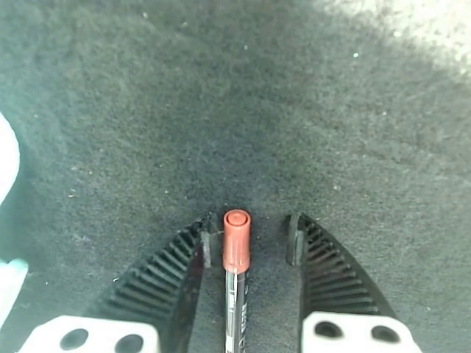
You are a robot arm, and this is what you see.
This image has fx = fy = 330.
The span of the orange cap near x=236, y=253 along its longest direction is 0.024 m.
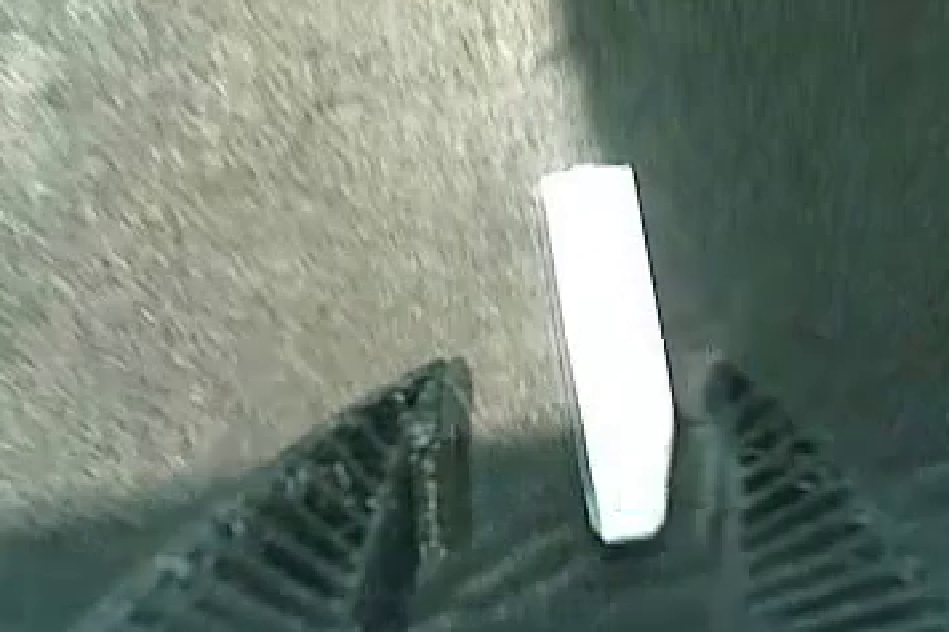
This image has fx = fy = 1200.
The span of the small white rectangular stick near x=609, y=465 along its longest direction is 0.071 m.
